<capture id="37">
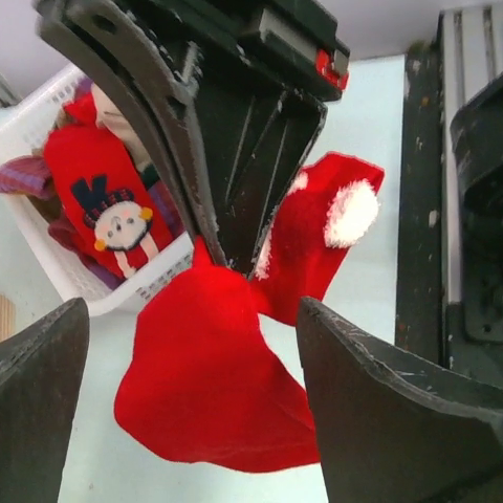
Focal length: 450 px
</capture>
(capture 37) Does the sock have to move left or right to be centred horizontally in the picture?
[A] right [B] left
B
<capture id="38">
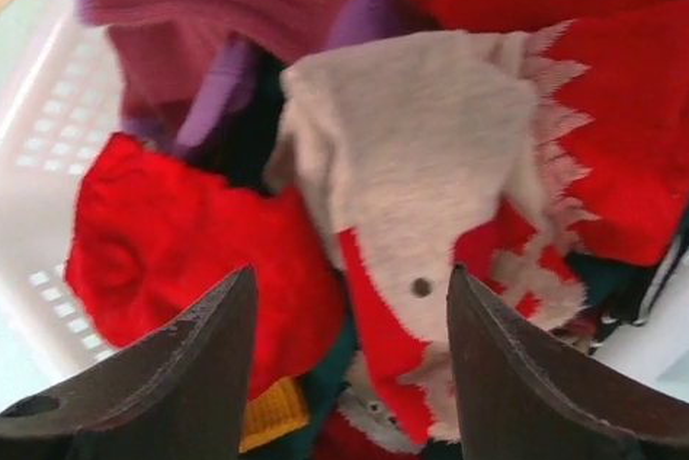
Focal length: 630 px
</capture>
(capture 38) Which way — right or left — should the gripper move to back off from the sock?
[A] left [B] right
B
